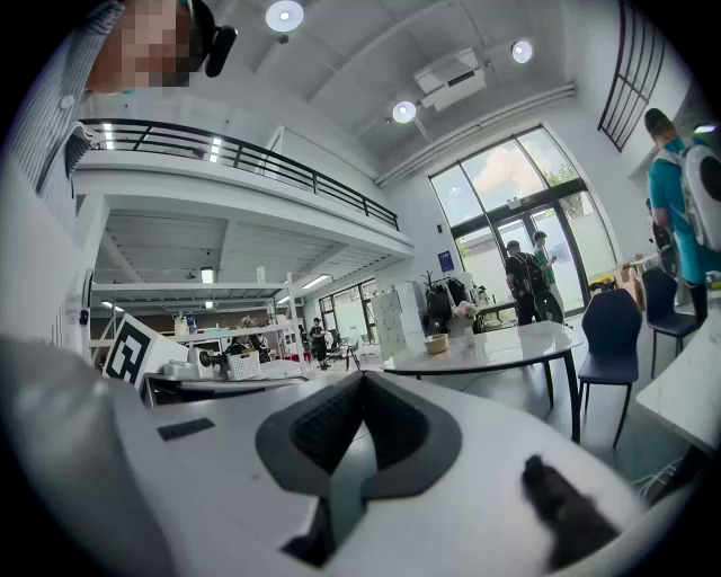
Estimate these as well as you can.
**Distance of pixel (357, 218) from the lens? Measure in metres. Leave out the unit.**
2.916

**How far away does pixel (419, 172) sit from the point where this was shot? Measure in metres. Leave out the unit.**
4.240

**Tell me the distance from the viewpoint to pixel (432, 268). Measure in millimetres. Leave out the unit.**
4077

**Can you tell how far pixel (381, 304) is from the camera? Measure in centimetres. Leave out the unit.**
456.7

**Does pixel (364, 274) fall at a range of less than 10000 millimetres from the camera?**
yep

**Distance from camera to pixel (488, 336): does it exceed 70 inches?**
nope

